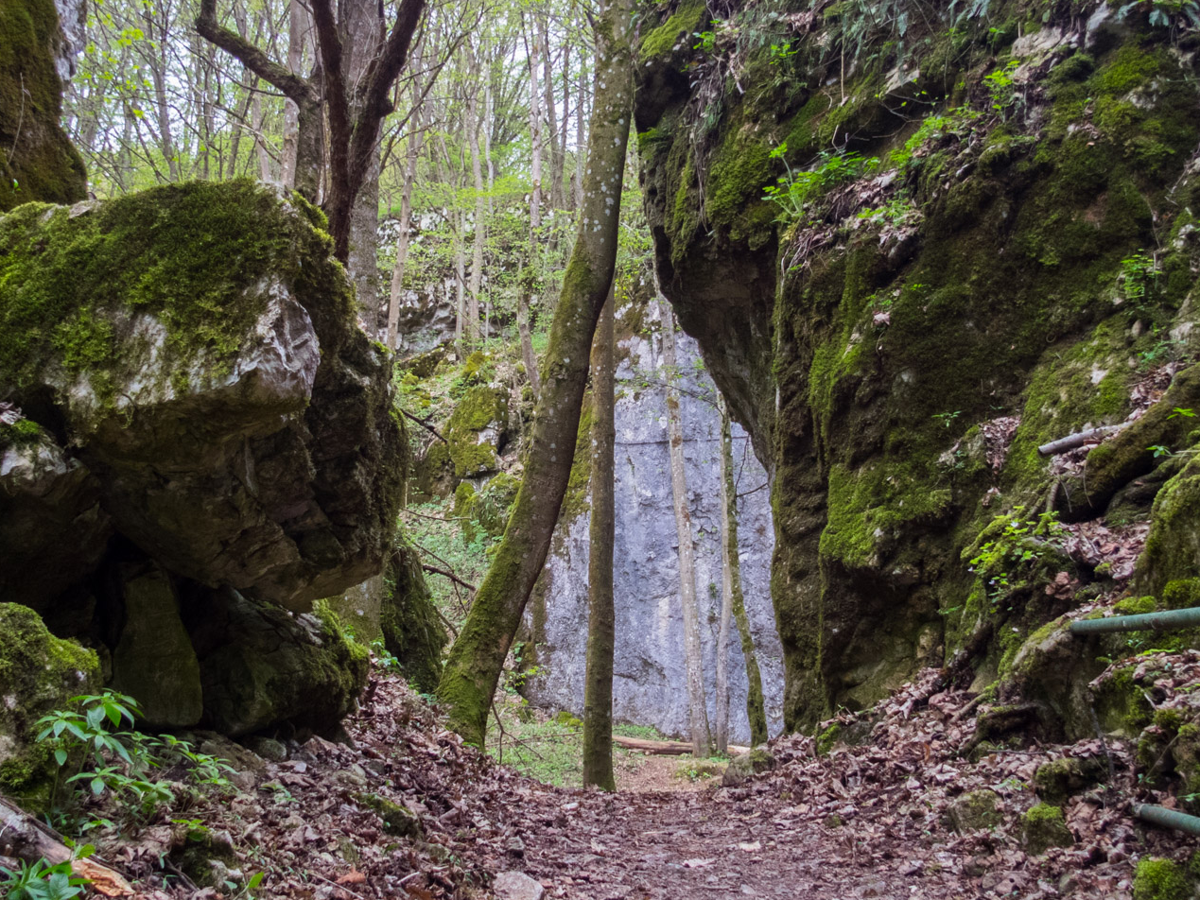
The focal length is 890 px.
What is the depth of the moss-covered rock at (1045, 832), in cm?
407.8
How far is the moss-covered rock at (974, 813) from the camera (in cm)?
459.8
